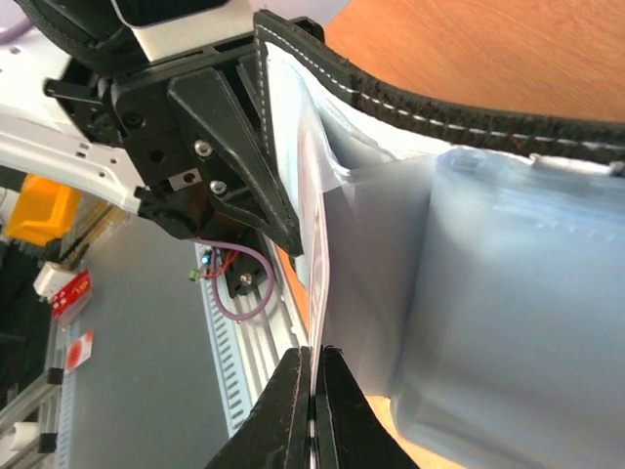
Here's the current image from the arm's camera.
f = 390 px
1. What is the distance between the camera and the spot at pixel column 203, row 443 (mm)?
Roughly 428 millimeters.
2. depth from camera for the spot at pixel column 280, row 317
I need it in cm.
Approximately 43.0 centimeters.
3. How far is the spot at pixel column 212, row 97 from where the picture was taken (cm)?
I'd estimate 13.8 centimeters.
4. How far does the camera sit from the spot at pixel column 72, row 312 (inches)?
Looks like 28.6 inches.
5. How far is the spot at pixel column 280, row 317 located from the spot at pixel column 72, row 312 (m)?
~0.518 meters
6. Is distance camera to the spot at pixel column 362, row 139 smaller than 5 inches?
yes
